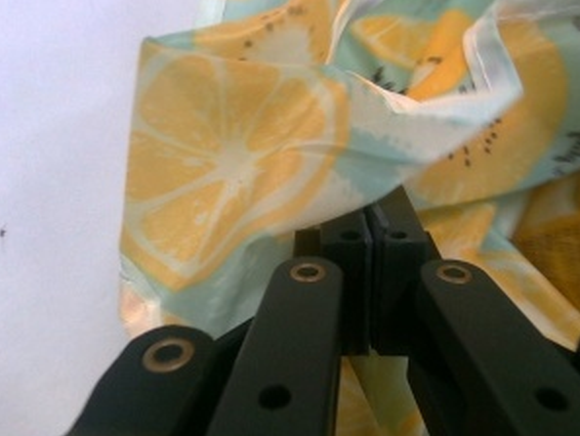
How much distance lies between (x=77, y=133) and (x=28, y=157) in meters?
0.014

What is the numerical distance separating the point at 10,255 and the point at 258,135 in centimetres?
7.2

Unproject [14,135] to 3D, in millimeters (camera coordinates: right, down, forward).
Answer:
(-77, -23, 126)

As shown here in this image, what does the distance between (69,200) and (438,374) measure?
0.105 m

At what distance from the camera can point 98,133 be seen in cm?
12.9

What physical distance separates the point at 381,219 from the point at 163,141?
2.09 inches

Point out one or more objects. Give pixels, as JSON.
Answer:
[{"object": "fabric", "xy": [305, 131]}]

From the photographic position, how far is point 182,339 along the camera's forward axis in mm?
65

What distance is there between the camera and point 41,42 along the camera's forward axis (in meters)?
0.137

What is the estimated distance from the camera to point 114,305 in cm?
11.4

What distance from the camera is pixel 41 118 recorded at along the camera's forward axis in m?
0.129

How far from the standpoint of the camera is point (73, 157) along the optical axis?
0.413 ft

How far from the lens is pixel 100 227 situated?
0.120 meters

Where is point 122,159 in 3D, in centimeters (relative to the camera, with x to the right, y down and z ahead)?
(-4.8, -1.7, 12.7)

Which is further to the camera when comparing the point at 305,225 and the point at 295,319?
the point at 305,225

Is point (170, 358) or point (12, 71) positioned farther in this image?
point (12, 71)

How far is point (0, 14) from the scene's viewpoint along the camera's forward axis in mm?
139
